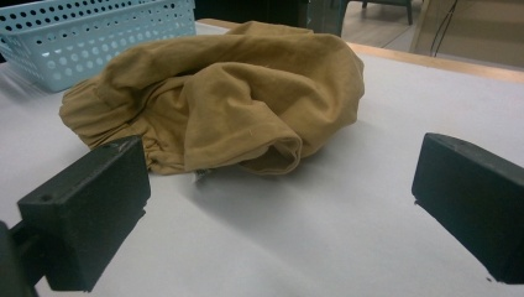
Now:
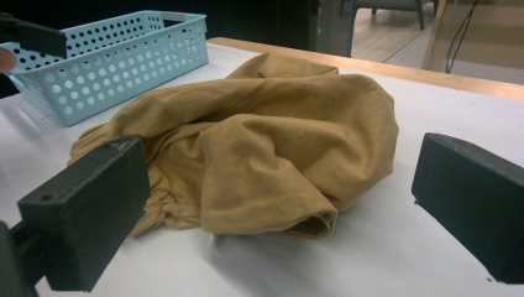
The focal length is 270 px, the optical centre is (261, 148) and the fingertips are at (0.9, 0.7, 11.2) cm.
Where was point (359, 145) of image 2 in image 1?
[327, 96]
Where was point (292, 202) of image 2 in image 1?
[262, 129]
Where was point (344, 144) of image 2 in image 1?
[313, 92]
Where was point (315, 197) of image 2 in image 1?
[283, 126]
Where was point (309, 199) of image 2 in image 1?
[277, 127]
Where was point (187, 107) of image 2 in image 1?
[173, 58]
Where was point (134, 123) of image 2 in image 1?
[123, 73]
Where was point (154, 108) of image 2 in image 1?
[142, 59]
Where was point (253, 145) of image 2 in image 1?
[231, 85]
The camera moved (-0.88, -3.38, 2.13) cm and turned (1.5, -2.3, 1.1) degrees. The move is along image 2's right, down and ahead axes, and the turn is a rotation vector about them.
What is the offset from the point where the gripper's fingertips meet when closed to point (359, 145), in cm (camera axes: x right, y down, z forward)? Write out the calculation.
In image 1: (327, 96)
Lens distortion: small
With the camera's turn undone = (327, 96) rotated by (-1.5, 2.3, -1.1) degrees = (337, 101)
Shift in y = 101 - 145 = -44 px
Pixels from centre = 101 - 148 = -47 px
Depth = (focal length · move down - pixels from centre · move ahead) / shift = (270 · (-3.38) - (-47) · 2.13) / (-44) = (-912.6 - (-100.11)) / (-44) = -812.49 / (-44) = 18.5 cm
Right of the camera = (x - centre x) · depth / focal length = (359 - 261) · 18.5 / 270 = 6.7 cm
Down from the camera = (y - centre y) · depth / focal length = (145 - 148) · 18.5 / 270 = -0.2 cm
From the fingertips = (right, down, depth) - fingertips = (6.7, -0.2, 18.5) - (0.9, 0.7, 11.2) = (5.8, -0.9, 7.3) cm
Between the fingers? no
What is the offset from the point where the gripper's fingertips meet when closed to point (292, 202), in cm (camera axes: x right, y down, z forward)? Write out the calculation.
In image 1: (262, 129)
Lens distortion: small
With the camera's turn undone = (262, 129) rotated by (-1.5, 2.3, -1.1) degrees = (273, 136)
Shift in y = 136 - 202 = -66 px
Pixels from centre = 136 - 148 = -12 px
Depth = (focal length · move down - pixels from centre · move ahead) / shift = (270 · (-3.38) - (-12) · 2.13) / (-66) = (-912.6 - (-25.56)) / (-66) = -887.04 / (-66) = 13.4 cm
Right of the camera = (x - centre x) · depth / focal length = (292 - 261) · 13.4 / 270 = 1.5 cm
Down from the camera = (y - centre y) · depth / focal length = (202 - 148) · 13.4 / 270 = 2.7 cm
From the fingertips = (right, down, depth) - fingertips = (1.5, 2.7, 13.4) - (0.9, 0.7, 11.2) = (0.6, 2.0, 2.2) cm
Between the fingers? no
